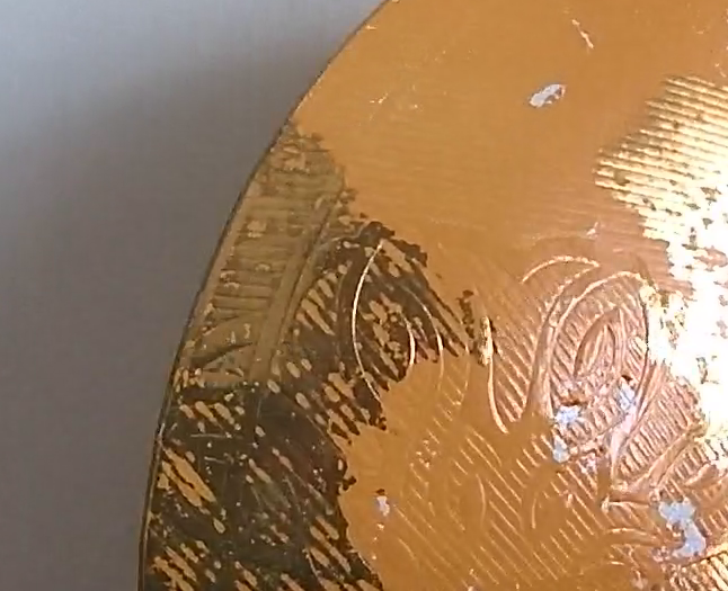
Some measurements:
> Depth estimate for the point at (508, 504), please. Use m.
around 0.113 metres
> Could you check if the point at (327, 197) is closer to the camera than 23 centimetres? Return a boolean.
true
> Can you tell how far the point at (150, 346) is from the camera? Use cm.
around 27.4 centimetres
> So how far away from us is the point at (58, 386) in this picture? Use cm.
around 26.6 centimetres
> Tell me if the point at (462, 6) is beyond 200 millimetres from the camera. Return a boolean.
false
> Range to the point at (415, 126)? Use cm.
around 11.9 centimetres
